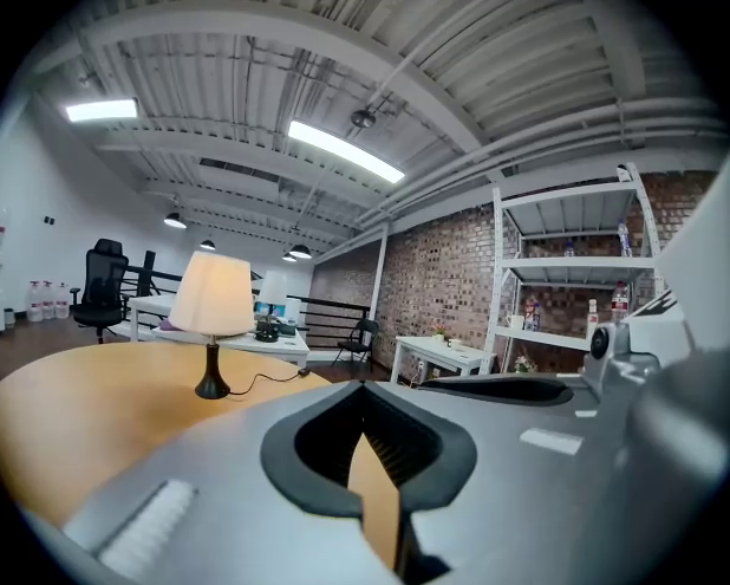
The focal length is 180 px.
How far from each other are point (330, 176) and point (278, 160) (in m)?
0.812

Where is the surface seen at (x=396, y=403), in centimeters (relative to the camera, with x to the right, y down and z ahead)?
(1.6, 5.5, 7.9)

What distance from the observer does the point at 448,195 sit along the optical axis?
7.096 feet

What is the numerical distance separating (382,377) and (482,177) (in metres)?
2.957

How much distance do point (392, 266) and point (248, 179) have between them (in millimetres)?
2762

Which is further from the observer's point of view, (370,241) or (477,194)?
(370,241)

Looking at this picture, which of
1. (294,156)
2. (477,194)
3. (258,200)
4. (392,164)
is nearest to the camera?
(392,164)

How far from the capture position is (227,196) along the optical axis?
3.099m

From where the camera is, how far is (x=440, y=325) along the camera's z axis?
80.00 inches

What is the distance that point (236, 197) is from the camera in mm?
3206

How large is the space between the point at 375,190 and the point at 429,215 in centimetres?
107.5

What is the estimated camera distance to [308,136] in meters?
1.212

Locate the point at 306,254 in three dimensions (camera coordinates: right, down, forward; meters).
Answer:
(-1.292, -0.840, 3.781)

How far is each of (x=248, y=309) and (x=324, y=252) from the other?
531.1 cm

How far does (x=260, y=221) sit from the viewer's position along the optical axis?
4464mm

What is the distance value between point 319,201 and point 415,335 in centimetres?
291.6

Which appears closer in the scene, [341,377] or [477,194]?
[477,194]

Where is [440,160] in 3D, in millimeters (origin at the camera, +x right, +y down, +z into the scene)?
(968, -1696, 1887)

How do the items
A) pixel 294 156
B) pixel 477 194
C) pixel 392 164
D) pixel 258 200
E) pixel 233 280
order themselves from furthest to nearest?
pixel 258 200, pixel 294 156, pixel 477 194, pixel 392 164, pixel 233 280

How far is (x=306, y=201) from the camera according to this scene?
2.692 meters

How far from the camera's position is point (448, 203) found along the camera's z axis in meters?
2.165

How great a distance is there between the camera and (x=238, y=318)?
0.350 metres

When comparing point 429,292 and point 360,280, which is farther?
point 360,280
